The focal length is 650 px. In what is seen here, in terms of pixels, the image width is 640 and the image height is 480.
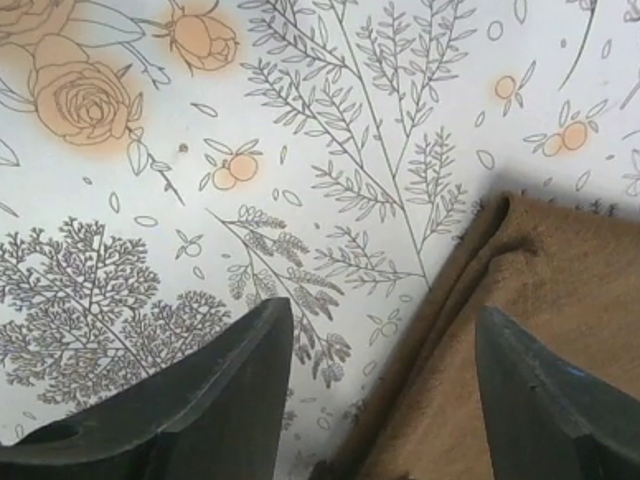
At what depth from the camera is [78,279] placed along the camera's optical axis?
232 mm

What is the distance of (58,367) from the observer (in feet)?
0.829

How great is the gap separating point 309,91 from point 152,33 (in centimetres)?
5.1

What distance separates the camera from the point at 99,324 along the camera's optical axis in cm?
24.6

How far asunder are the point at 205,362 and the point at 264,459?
2.8 cm

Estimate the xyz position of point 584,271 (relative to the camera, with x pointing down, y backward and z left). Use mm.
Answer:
(14, -269, -114)

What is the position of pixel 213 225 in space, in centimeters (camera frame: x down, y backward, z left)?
(-0.5, -23.3, 3.7)

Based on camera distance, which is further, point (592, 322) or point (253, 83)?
point (592, 322)

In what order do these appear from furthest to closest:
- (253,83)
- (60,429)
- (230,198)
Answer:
(230,198) → (253,83) → (60,429)

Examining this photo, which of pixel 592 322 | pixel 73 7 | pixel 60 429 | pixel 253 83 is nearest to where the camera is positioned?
pixel 60 429

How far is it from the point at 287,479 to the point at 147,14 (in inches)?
9.29

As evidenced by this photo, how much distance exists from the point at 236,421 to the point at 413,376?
195 mm

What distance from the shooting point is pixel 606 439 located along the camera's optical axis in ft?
0.228

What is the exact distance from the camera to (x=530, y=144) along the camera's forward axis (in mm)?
246

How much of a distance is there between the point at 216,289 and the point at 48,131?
0.083 m

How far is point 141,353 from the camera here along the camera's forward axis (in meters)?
0.259

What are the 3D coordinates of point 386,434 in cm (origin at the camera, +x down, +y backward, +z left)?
(9.1, -30.0, -3.1)

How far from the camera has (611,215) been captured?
0.921 ft

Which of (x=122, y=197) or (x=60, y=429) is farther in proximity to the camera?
(x=122, y=197)

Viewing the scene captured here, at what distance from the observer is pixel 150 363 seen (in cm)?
26.3

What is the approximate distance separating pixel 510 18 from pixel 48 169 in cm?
15.7

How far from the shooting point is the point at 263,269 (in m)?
0.249

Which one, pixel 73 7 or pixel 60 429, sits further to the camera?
pixel 73 7
